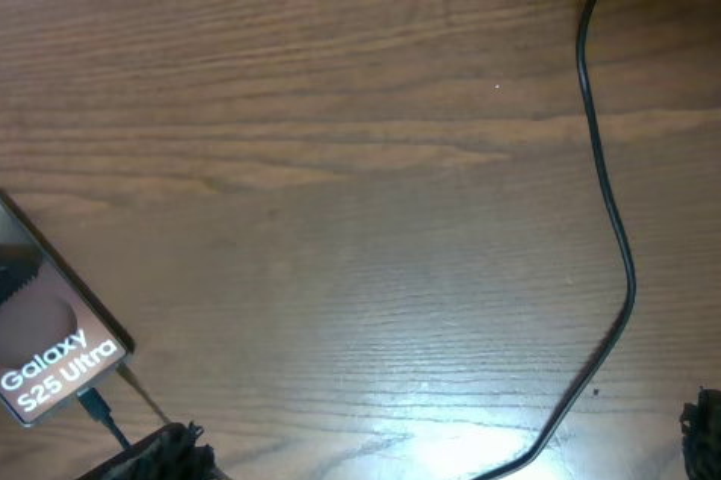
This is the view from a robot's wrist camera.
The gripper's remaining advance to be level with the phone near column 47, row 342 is 0.237m.
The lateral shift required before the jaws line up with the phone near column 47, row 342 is 0.286m to the left.
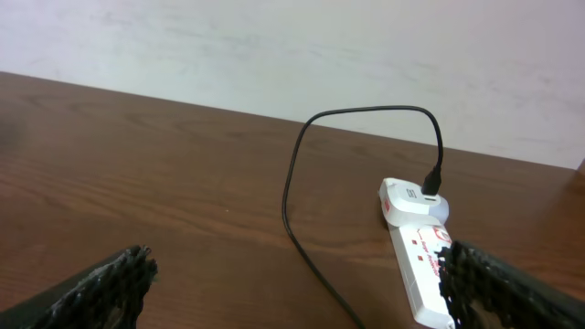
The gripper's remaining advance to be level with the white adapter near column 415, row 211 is 0.205m.
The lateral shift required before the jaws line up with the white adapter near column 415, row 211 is 0.138m to the right.
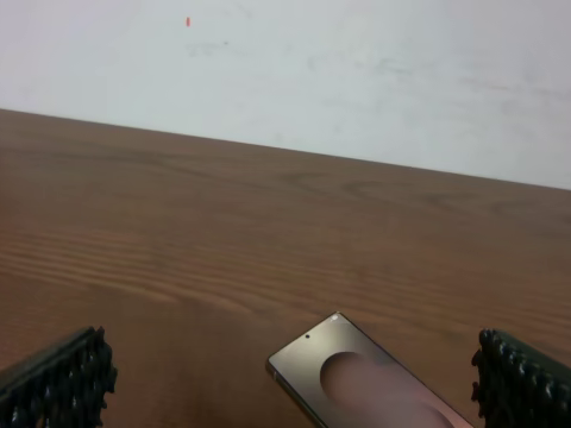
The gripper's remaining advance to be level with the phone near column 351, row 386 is 0.112m.
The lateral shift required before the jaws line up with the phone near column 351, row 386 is 0.035m to the right.
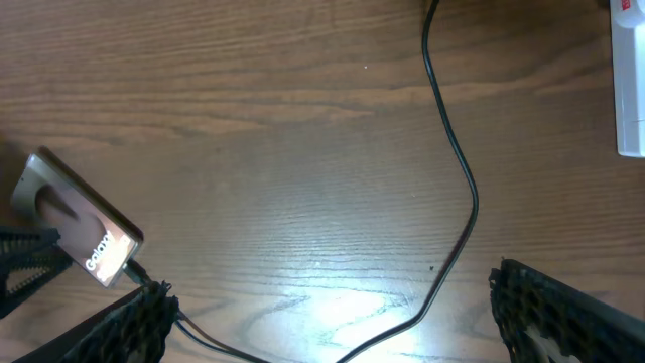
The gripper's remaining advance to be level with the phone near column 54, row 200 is 0.251m.
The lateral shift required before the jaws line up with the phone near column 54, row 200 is 0.302m to the left.
